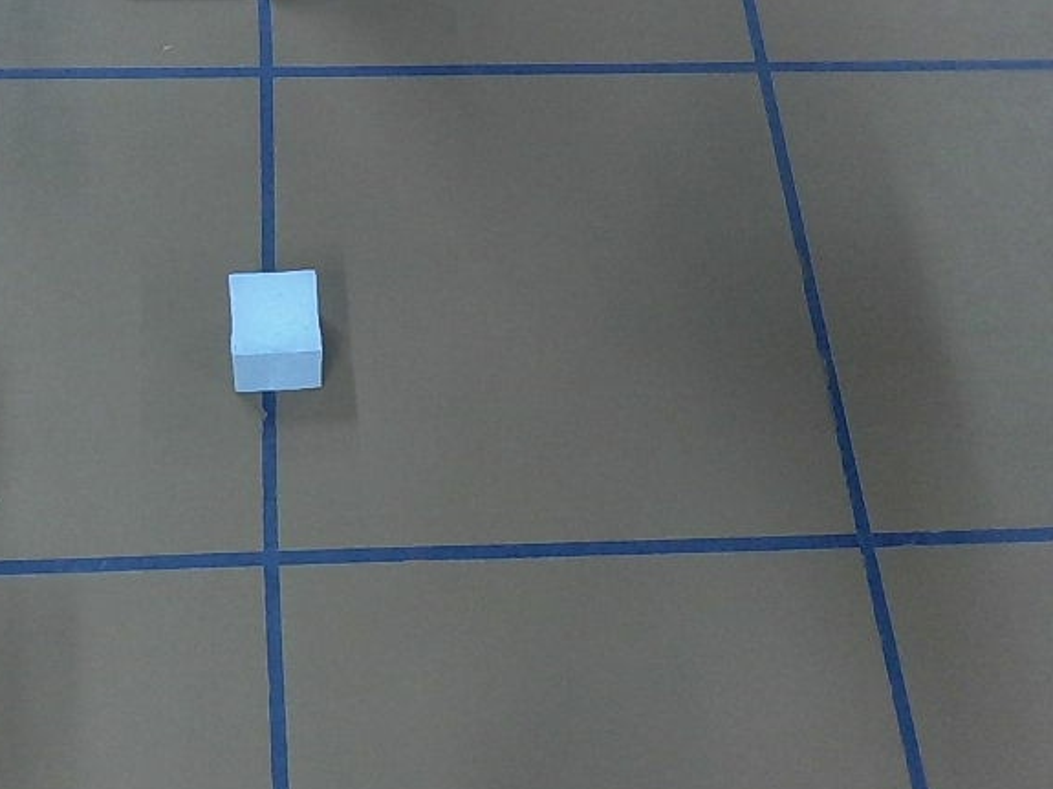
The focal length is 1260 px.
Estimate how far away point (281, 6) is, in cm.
102.3
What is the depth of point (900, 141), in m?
1.003
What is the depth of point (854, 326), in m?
0.927
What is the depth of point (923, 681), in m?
0.817
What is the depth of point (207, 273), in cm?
92.1
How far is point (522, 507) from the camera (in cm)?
85.6
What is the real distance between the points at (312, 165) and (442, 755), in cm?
44.5
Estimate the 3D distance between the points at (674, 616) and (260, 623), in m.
0.272
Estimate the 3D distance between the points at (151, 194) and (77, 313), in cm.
11.1
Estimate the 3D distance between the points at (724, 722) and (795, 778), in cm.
5.3
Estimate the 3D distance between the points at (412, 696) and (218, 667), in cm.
12.5
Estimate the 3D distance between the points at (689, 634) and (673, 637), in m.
0.012
